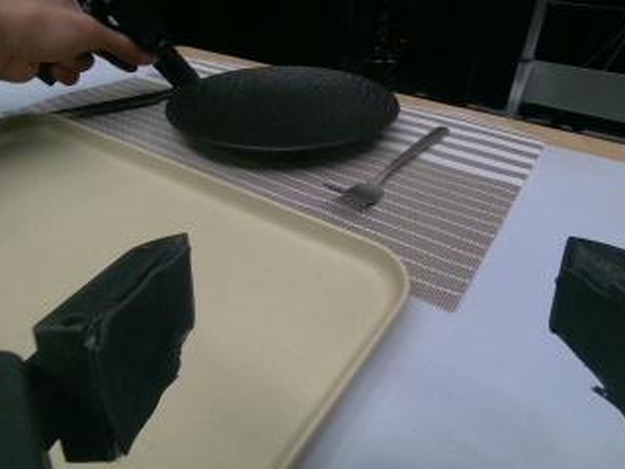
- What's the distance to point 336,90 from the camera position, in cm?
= 43.1
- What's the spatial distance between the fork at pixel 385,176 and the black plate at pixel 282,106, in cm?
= 15.0
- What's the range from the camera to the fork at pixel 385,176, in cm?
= 32.0
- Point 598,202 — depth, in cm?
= 29.8
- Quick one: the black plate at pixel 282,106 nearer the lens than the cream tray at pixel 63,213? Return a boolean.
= false
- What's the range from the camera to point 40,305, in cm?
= 21.6
